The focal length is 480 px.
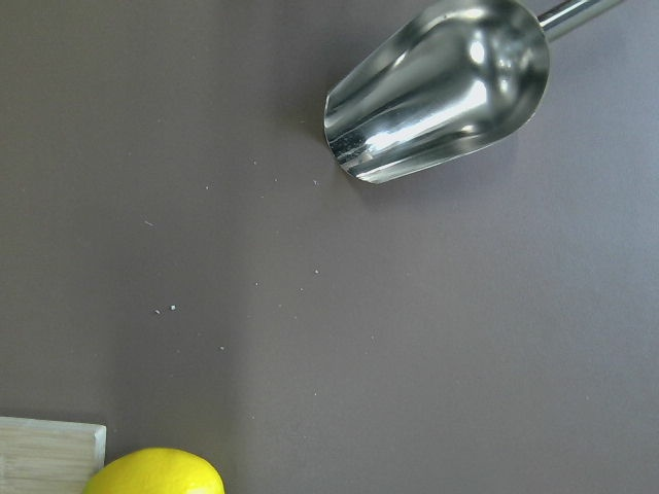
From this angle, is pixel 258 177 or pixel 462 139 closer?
pixel 462 139

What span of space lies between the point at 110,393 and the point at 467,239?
275 mm

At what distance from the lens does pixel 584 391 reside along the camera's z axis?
0.350m

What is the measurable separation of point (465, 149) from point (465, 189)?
3.6cm

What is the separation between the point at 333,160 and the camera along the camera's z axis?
338 millimetres

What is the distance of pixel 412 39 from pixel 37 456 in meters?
0.370

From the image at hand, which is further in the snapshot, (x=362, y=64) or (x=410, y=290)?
(x=410, y=290)

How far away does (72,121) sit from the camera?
32.8 cm

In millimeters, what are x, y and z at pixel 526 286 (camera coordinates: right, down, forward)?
(143, 30, 347)

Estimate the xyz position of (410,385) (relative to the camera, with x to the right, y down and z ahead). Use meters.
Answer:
(0.057, 0.101, 0.343)

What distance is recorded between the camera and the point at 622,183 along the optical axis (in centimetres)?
35.0

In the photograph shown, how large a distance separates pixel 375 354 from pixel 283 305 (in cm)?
7.5

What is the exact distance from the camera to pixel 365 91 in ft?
1.036

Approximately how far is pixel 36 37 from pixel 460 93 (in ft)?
0.955

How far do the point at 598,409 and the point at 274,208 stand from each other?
280 millimetres

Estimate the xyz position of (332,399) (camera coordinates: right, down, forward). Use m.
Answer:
(0.001, 0.110, 0.340)

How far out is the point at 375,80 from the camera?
0.313 m

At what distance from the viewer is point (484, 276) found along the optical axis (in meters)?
0.345

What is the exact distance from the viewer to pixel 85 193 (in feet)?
1.081

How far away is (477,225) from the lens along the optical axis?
344mm
